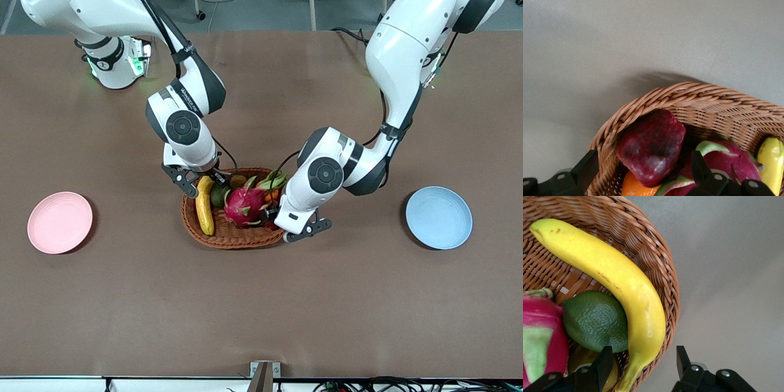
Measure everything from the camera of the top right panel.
[request] How far back from the lens is the spot at pixel (624, 160)? (Unit: cm)
[reply] 16.0 cm
[request] Depth reading at the apple near (651, 145)? (Unit: cm)
[reply] 15.8 cm
[request] Please determine how far apart the apple near (651, 145) and the spot at pixel (642, 147) are. (Unit: cm)
[reply] 0.8 cm
[request] What's the straight distance from the spot at pixel (624, 160) over to the spot at pixel (628, 125)? (Unit: cm)
[reply] 3.6 cm
[request] distance from the spot at pixel (721, 152) to the spot at pixel (595, 83)? (Unit: cm)
[reply] 17.3 cm
[request] closer one? the spot at pixel (721, 152) / the spot at pixel (772, 23)
[reply] the spot at pixel (721, 152)
[request] Need the camera-distance difference: the spot at pixel (595, 83) minus the spot at pixel (642, 147). (Unit: cm)
[reply] 4.6 cm
[request] Can you tell how far the spot at pixel (628, 125) is from the camera? (Unit: cm)
[reply] 17.5 cm
